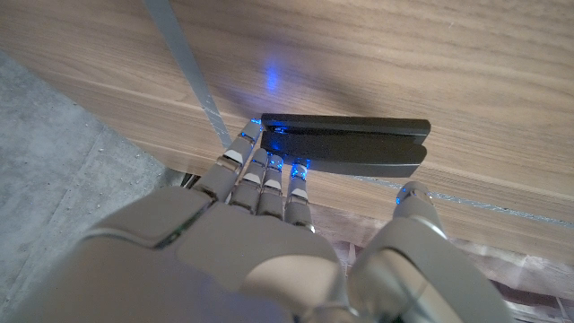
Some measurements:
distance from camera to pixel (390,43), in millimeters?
99 mm.

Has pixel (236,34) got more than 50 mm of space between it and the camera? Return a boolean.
True

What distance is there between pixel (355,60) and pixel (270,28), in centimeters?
4.9 cm.

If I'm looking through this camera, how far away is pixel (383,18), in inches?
3.5 in.

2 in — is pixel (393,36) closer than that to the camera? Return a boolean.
False

